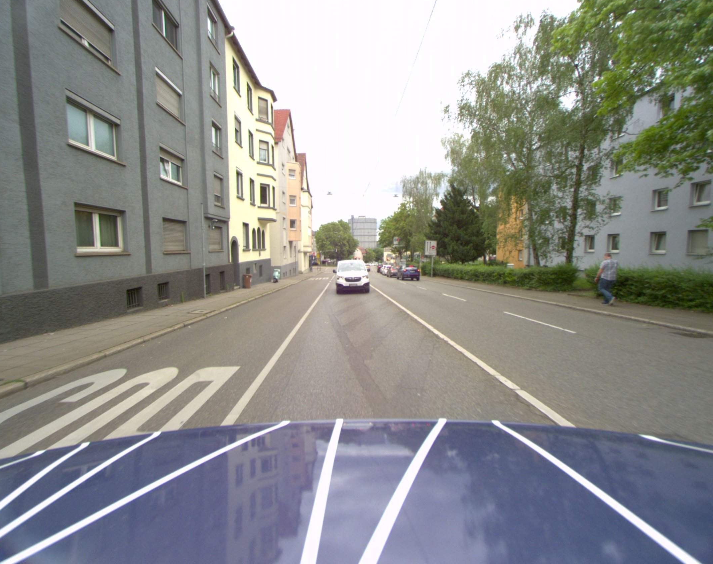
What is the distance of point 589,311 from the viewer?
422 inches

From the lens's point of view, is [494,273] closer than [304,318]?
No

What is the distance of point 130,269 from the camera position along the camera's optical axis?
351 inches

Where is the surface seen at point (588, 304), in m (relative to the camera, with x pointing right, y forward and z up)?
(8.86, 12.27, -0.81)

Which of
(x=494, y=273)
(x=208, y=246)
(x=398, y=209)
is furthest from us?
(x=398, y=209)

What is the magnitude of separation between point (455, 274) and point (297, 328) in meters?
23.6

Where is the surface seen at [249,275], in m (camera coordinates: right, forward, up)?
(-6.92, 19.21, 0.43)

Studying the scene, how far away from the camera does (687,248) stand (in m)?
18.6

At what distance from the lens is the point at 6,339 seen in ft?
18.1

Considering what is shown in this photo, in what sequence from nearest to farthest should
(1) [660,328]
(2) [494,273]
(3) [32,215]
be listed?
(3) [32,215] < (1) [660,328] < (2) [494,273]

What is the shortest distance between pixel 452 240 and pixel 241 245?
2192 cm

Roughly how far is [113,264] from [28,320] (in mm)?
2670

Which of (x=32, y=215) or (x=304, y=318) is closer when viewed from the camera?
(x=32, y=215)

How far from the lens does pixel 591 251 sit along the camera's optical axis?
25.3 m

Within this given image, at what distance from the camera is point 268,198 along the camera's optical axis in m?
23.6

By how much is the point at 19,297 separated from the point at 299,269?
37444mm

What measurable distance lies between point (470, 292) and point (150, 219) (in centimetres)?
1571

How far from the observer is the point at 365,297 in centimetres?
1423

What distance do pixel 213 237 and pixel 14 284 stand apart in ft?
32.3

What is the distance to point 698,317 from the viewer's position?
9304mm

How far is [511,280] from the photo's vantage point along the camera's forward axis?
19.5 meters

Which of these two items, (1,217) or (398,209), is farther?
(398,209)

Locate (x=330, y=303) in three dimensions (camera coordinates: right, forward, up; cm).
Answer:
(-116, 1323, -90)
